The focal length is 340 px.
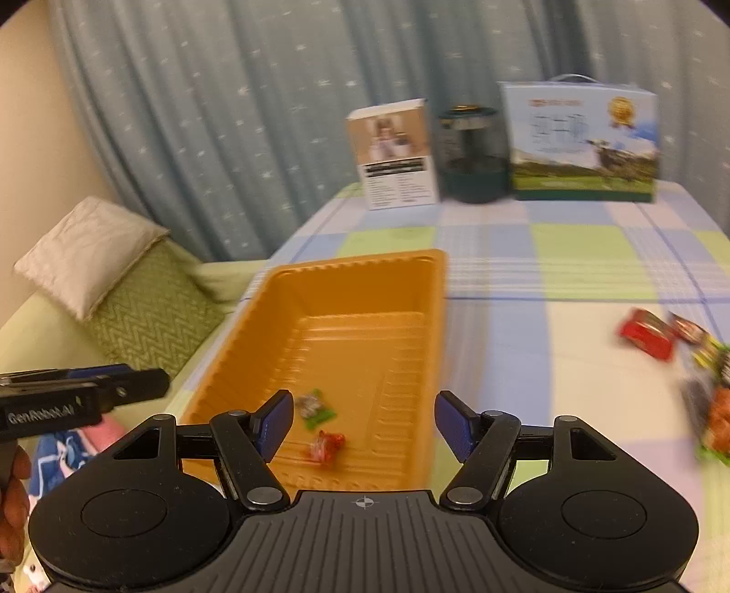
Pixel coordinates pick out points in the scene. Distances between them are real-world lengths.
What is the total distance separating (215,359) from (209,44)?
2.928 feet

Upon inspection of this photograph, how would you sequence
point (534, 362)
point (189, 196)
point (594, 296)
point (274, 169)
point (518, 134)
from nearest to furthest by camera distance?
point (534, 362) → point (594, 296) → point (518, 134) → point (274, 169) → point (189, 196)

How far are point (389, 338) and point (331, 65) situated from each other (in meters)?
0.68

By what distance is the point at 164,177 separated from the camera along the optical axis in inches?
40.50

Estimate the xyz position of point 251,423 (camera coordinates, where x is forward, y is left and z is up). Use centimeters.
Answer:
(9.5, 3.4, -3.2)

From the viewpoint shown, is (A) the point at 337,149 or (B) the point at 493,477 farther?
(A) the point at 337,149

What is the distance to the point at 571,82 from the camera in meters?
0.40

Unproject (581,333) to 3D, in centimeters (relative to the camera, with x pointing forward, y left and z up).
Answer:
(29.5, -22.0, -1.8)

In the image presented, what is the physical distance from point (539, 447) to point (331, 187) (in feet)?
3.04

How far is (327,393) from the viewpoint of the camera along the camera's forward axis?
332 mm

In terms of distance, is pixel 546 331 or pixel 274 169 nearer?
pixel 546 331

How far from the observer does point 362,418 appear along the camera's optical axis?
299 millimetres

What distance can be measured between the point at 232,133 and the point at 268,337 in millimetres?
815

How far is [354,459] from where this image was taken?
0.27 meters

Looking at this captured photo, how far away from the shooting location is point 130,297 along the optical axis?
0.87 meters

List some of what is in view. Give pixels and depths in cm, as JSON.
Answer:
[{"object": "red candy", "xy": [326, 447], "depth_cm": 26.8}]

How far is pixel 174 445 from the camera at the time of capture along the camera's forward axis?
6.9cm

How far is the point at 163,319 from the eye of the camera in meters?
0.95
